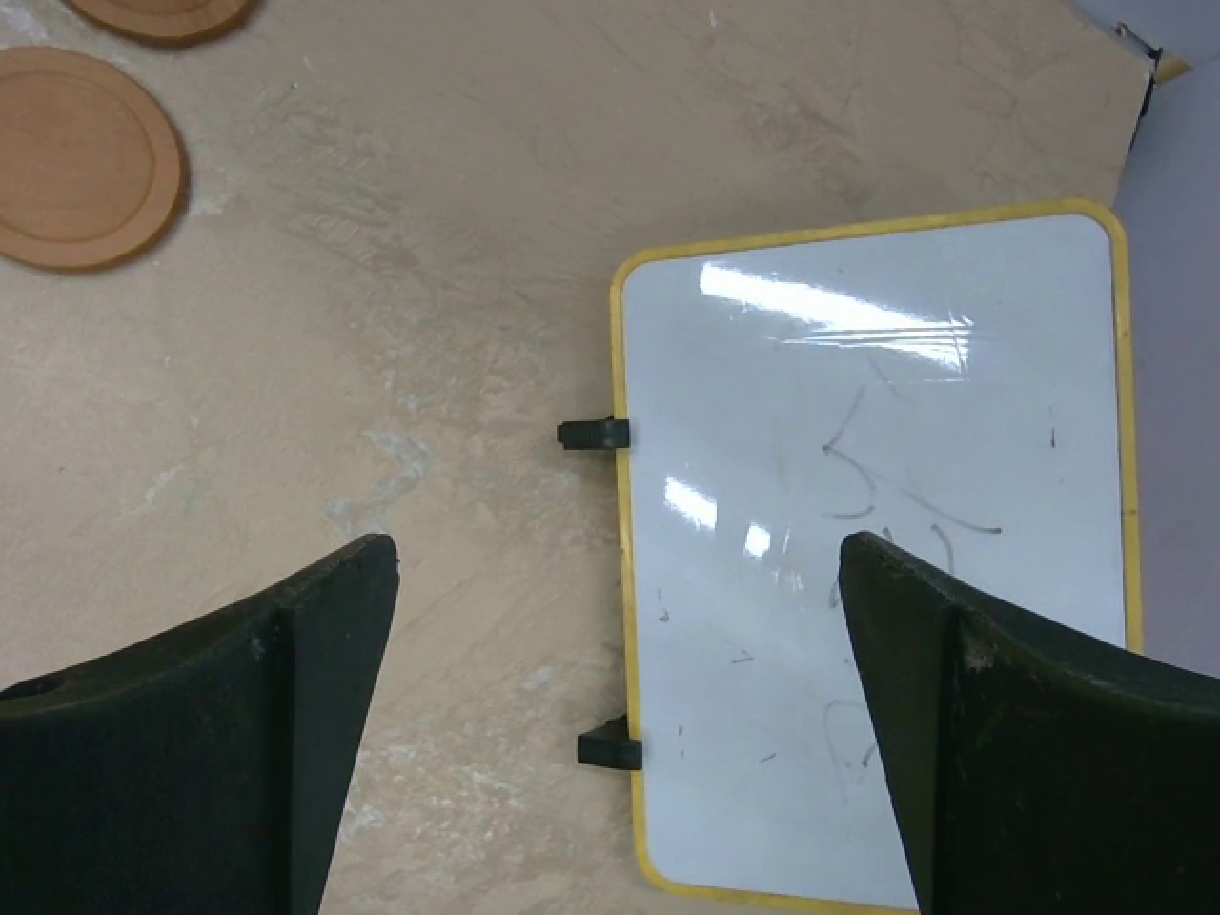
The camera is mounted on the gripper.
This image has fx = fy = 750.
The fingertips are 217 mm off the table.
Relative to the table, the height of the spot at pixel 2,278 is 0 mm.
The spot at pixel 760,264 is 66 mm above the table.
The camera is 361 mm above the table.
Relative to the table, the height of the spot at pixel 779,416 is 69 mm.
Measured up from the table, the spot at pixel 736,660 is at 54 mm.
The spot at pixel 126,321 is 0 mm above the table.
